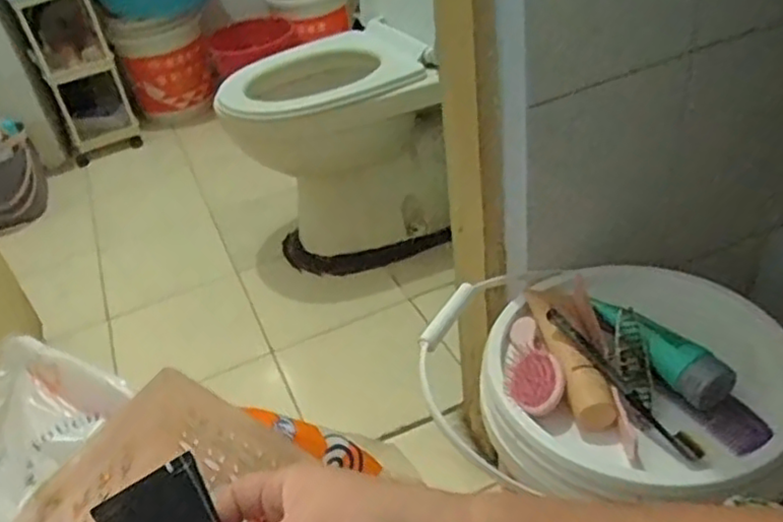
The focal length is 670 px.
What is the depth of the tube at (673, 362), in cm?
64.3
